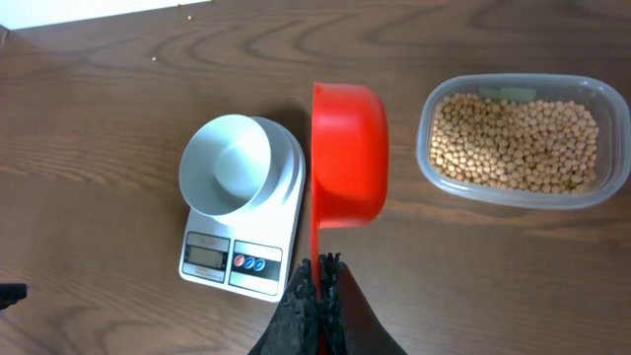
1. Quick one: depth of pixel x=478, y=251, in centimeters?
That's 32.6 cm.
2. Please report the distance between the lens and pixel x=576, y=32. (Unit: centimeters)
About 35.4 cm from the camera.
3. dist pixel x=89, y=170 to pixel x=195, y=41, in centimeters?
29.0 cm or so.
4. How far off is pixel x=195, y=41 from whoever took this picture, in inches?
21.7 in, roughly.
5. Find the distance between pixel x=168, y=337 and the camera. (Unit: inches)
Its depth is about 16.3 in.
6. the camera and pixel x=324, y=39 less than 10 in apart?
No
